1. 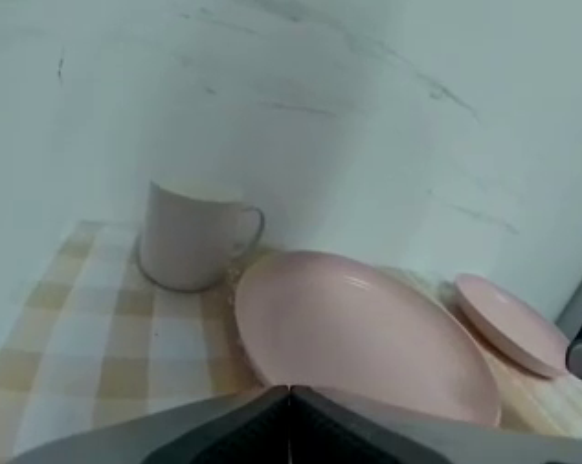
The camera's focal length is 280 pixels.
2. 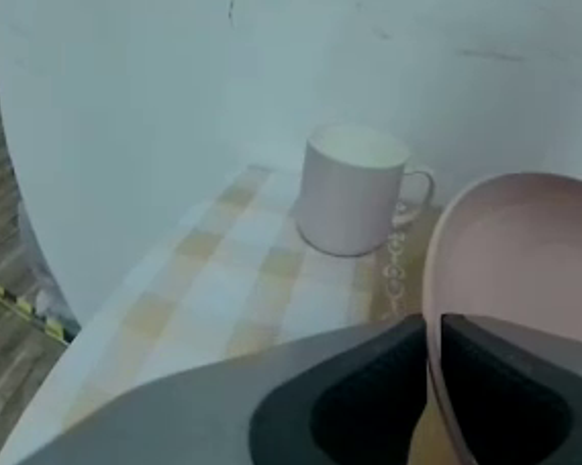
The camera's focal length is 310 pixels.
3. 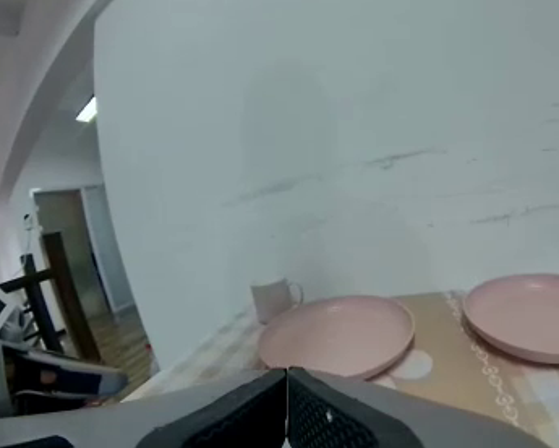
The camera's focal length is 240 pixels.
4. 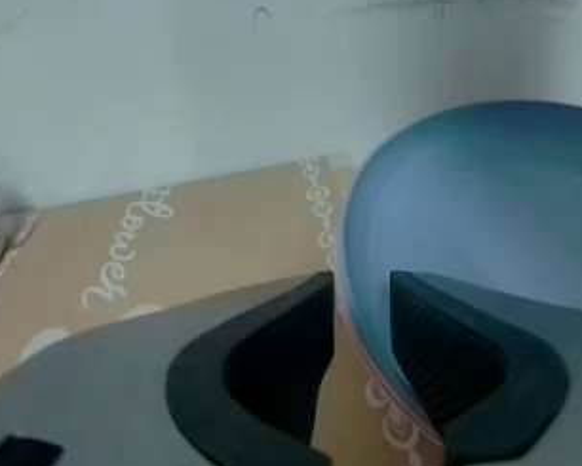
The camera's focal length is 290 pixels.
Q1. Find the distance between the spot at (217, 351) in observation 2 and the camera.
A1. ~206 millimetres

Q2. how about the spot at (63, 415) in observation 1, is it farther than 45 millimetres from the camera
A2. yes

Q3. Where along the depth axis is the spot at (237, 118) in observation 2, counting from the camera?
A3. ~352 millimetres

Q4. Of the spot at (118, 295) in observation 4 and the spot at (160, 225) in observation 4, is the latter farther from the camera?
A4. yes

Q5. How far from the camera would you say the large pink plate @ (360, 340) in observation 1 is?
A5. ~256 millimetres

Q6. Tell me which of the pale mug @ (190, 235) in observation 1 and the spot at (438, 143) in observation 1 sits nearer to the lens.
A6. the pale mug @ (190, 235) in observation 1

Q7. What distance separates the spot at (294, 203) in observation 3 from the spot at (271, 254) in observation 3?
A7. ~138 millimetres

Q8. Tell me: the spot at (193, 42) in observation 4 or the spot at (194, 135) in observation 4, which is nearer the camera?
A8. the spot at (193, 42) in observation 4

